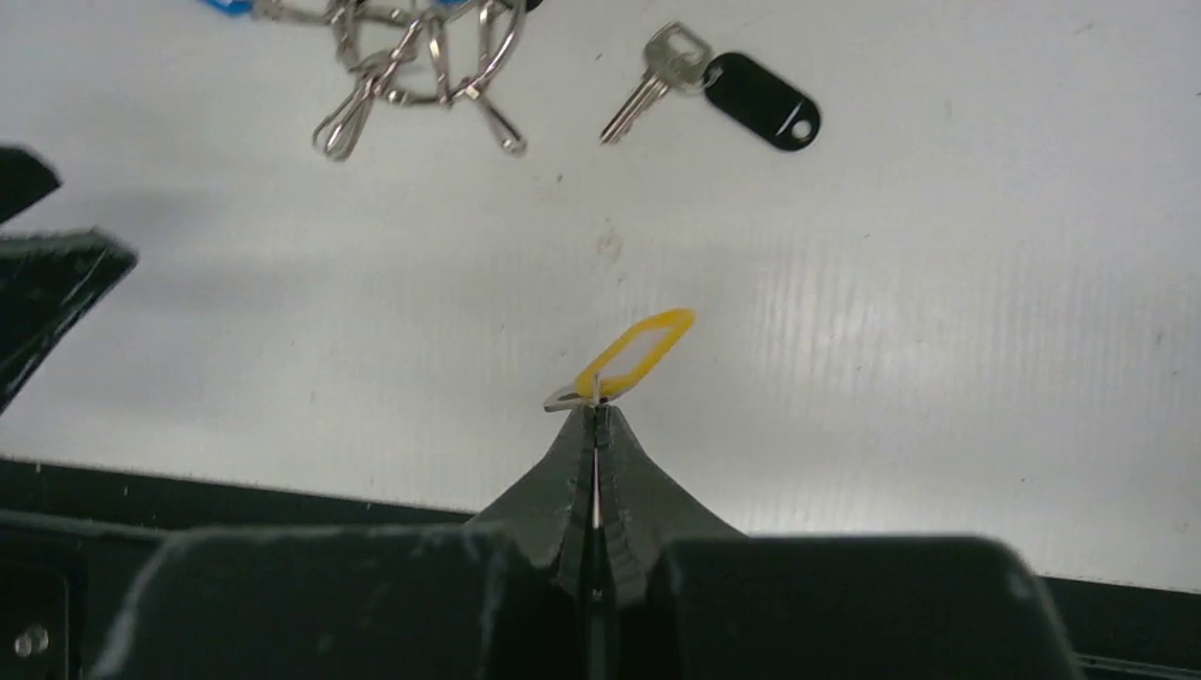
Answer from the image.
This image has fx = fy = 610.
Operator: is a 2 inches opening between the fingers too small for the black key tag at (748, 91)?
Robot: no
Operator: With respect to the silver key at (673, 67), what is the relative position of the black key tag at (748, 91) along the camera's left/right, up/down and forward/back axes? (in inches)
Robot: 1.1 inches right; 0.4 inches down; 0.2 inches back
